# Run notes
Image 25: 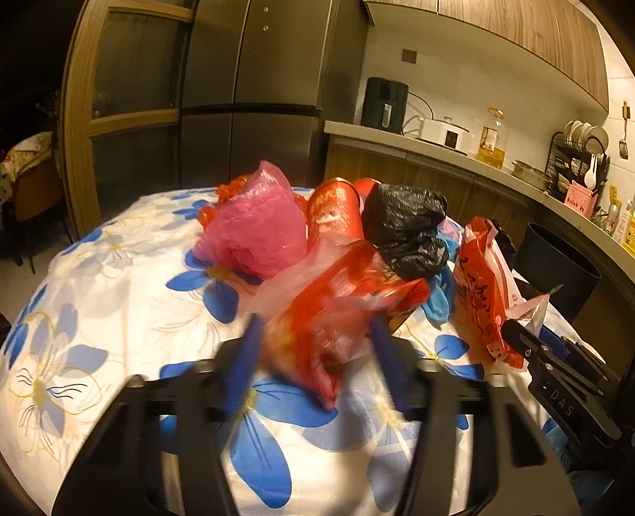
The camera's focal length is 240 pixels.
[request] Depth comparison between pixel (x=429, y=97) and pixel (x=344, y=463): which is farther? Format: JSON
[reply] {"result": "pixel (x=429, y=97)"}
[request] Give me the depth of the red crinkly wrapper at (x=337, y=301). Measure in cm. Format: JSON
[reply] {"result_cm": 11.3}
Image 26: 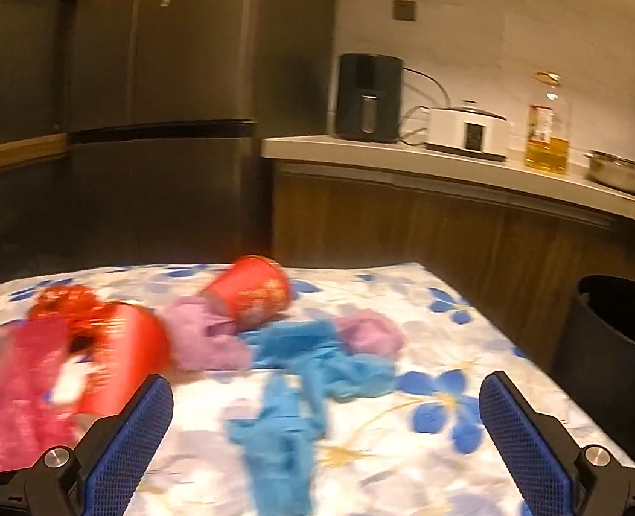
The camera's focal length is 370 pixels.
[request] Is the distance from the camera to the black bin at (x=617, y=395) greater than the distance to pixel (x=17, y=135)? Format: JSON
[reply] {"result": false}
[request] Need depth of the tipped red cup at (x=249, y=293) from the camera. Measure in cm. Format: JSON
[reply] {"result_cm": 34.8}
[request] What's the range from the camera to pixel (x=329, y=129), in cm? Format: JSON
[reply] {"result_cm": 143.1}
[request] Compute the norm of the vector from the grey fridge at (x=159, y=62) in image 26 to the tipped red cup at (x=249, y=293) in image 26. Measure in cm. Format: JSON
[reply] {"result_cm": 80.4}
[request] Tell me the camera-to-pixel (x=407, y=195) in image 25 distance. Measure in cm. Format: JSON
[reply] {"result_cm": 21.9}
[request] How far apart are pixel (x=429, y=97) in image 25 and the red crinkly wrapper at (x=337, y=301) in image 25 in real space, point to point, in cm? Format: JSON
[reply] {"result_cm": 151.5}
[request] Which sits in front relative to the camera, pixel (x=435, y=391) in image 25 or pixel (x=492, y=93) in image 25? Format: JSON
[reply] {"result": "pixel (x=435, y=391) in image 25"}
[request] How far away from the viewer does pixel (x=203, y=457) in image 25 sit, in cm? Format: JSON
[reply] {"result_cm": 3.9}
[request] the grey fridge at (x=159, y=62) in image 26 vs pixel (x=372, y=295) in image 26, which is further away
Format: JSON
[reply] {"result": "grey fridge at (x=159, y=62) in image 26"}
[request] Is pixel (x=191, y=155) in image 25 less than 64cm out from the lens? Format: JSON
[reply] {"result": false}
